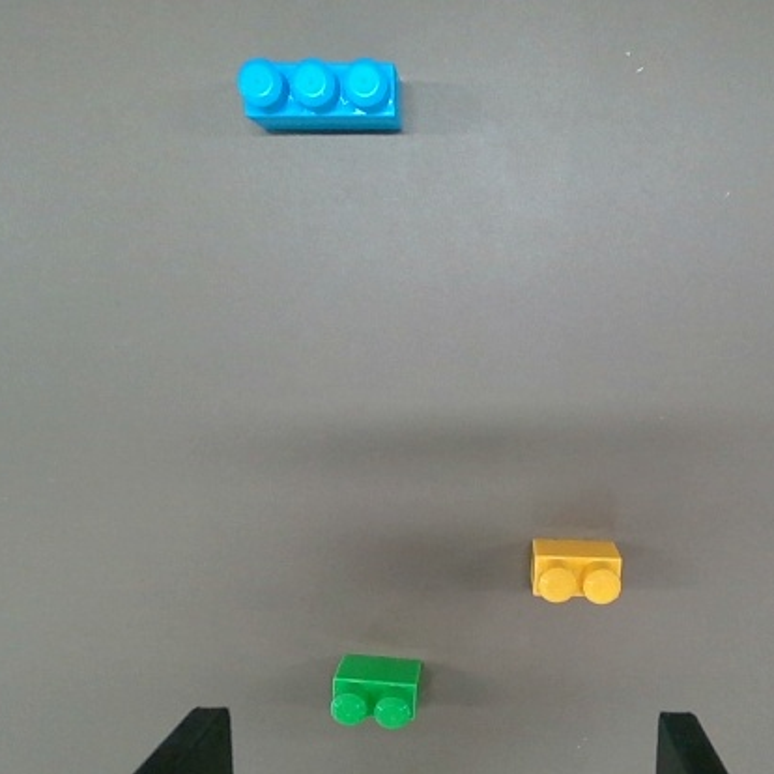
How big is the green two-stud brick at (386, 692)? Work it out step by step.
Actual size ≈ 6.4 cm
Endpoints: (332, 687), (418, 695)
Size in the image = √((418 - 332)² + (695 - 687)²) = 86 px
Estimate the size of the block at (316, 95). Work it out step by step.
Actual size ≈ 9.6 cm
Endpoints: (242, 95), (399, 95)
Size in the image = 399 - 242 = 157 px
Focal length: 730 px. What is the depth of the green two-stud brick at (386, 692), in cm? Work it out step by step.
Distance from the camera = focal length × actual size / size in the image = 730 × 6.4 / 86 = 54.3 cm
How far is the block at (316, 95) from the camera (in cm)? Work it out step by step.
Distance from the camera = focal length × actual size / size in the image = 730 × 9.6 / 157 = 44.6 cm
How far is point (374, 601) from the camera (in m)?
0.566
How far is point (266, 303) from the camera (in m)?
0.513
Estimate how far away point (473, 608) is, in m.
0.568
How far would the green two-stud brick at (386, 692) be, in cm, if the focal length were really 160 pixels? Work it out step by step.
Distance from the camera = focal length × actual size / size in the image = 160 × 6.4 / 86 = 11.9 cm
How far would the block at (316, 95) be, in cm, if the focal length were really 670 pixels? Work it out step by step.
Distance from the camera = focal length × actual size / size in the image = 670 × 9.6 / 157 = 41.0 cm
